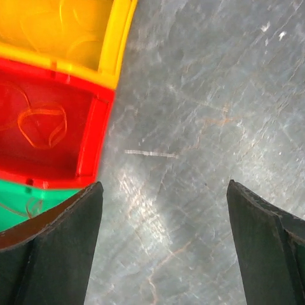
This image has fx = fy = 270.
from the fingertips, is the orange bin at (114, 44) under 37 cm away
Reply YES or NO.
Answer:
YES
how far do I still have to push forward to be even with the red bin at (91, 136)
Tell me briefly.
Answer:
I'd say 13.4 cm.
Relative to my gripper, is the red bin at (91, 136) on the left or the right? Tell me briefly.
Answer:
I'm going with left.
